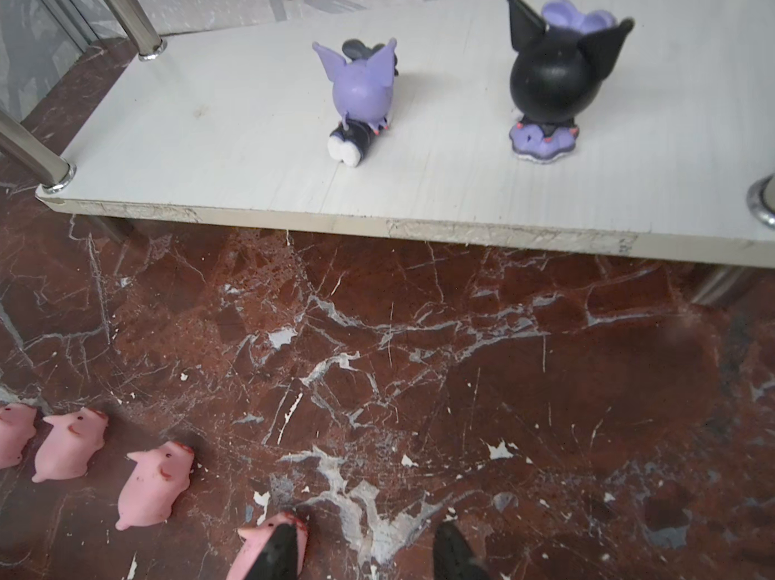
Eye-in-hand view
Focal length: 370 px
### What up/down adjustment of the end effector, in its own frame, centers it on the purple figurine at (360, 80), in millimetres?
In the gripper's own frame, the vertical correction needed to align with the purple figurine at (360, 80) is 110 millimetres up.

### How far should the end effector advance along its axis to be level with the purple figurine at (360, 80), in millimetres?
180 millimetres or so.

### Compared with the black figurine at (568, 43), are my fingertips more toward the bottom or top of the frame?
The fingertips are closer to the bottom edge than the black figurine at (568, 43).

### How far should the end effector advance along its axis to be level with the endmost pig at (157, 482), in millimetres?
93 millimetres or so.

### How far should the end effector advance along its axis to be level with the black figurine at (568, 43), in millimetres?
121 millimetres or so.

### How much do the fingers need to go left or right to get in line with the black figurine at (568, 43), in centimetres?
8.2 centimetres to the right to line up with the black figurine at (568, 43).

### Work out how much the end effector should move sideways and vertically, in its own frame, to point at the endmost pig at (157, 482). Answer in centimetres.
To center the endmost pig at (157, 482) on the tool axis, the gripper moves 11.9 centimetres to the left and 8.4 centimetres down.

